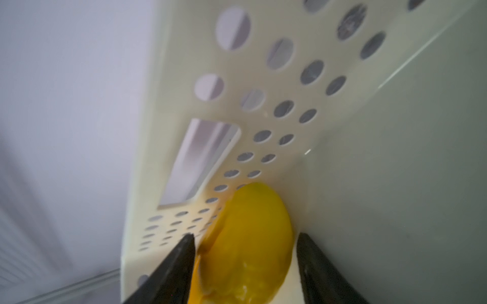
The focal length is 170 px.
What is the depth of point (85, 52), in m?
0.100
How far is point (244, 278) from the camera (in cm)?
8.0
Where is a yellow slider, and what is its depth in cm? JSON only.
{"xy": [242, 262], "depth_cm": 8.1}
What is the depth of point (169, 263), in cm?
7.1
